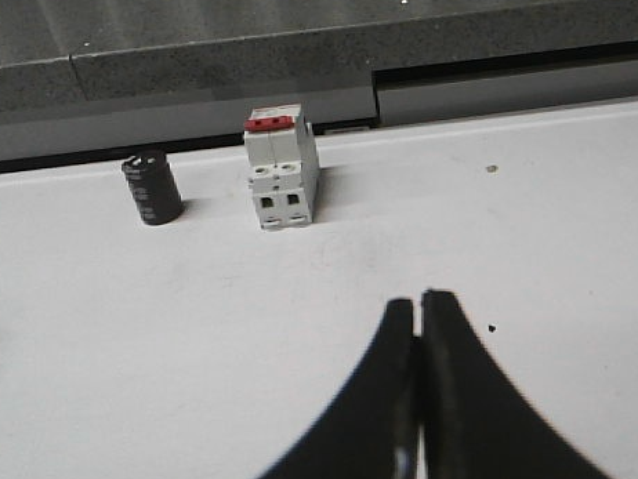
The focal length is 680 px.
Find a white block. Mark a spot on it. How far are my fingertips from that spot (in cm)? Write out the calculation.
Where the fingertips would meet: pixel (433, 348), depth ≈ 11.7 cm
White block: pixel (285, 169), depth ≈ 45.3 cm
Forward = object depth - fingertip depth = 45.3 - 11.7 = 33.6 cm
Right of the fingertips ≈ -9.1 cm
Down from the fingertips ≈ -2.7 cm
Total distance = √(forward² + right² + down²) = √(33.6² + (-9.1)² + (-2.7)²) = 34.9 cm
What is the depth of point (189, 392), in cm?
34.5
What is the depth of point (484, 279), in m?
0.397
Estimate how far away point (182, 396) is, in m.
0.344
